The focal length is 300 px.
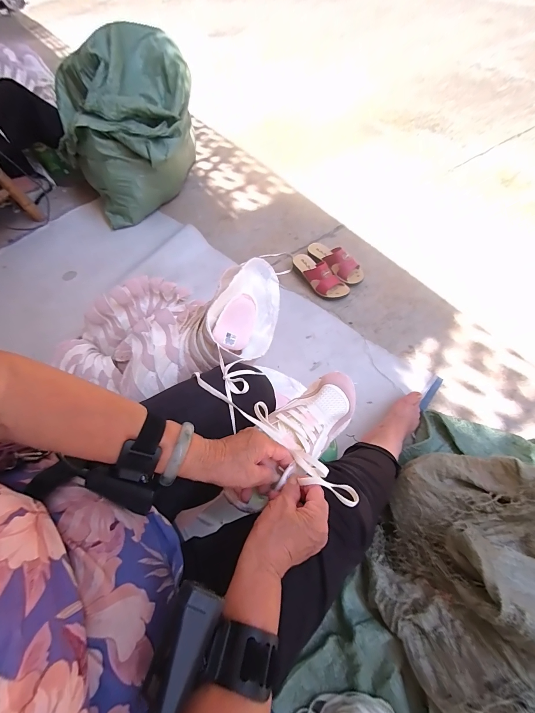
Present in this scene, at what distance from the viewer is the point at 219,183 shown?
131.7cm

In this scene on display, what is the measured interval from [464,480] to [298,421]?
0.38 m

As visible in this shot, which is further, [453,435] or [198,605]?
[453,435]

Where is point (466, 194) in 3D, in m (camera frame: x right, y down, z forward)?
(0.884, -0.720, 1.310)

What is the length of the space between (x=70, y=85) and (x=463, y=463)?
67.82 inches

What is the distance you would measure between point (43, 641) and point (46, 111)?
1.67 meters

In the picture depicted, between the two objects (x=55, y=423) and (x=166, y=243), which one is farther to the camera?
(x=166, y=243)

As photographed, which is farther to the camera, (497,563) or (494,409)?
(494,409)

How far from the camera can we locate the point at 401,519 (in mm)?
572

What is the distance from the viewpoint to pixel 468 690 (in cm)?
42.6

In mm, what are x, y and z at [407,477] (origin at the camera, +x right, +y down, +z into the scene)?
(282, 244, 594)

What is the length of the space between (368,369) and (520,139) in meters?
1.46

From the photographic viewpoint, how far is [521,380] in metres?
0.78

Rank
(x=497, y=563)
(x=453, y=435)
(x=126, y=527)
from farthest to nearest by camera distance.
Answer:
(x=453, y=435) > (x=497, y=563) > (x=126, y=527)

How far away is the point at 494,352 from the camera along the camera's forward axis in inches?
32.49

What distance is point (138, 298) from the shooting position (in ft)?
2.65

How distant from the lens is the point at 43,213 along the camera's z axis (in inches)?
51.01

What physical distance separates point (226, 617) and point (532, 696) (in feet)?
1.59

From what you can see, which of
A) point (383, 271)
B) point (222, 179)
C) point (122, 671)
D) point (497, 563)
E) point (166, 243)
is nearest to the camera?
point (122, 671)

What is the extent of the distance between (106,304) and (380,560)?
2.721ft

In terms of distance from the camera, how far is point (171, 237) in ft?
3.72

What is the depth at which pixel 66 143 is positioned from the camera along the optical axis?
1.06 metres

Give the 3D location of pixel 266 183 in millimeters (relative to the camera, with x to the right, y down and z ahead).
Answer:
(-3, -756, 1287)
